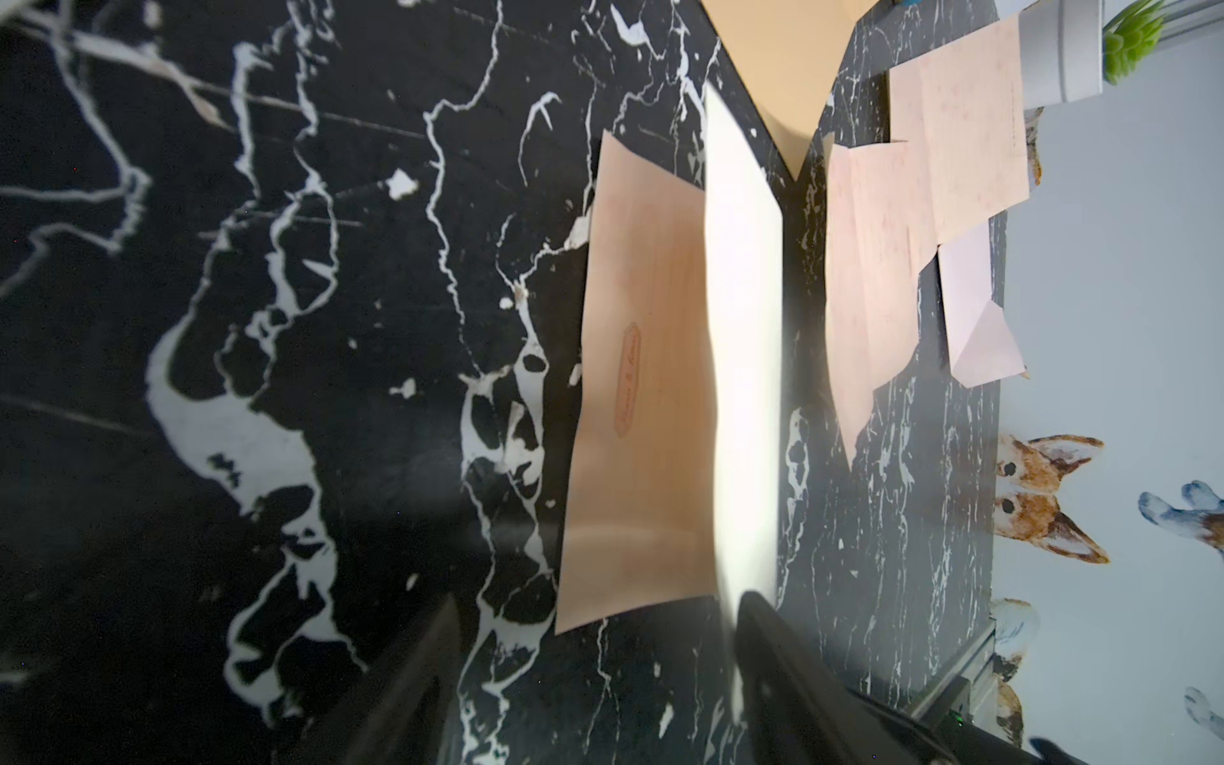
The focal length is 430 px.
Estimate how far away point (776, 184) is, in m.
0.197
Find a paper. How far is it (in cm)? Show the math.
Pixel: (954, 91)
Edge pixels: (940, 47), (1009, 205)
Apparent size = √((1009 − 940)² + (205 − 47)²) = 172 px
Physical size ≈ 14.6 cm
Distance = focal length × physical size ÷ apparent size = 430 × 14.6 ÷ 172 = 36.5 cm
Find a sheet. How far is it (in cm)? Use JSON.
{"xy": [784, 38], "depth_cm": 19.6}
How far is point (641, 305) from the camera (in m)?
0.142
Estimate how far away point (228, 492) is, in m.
0.077
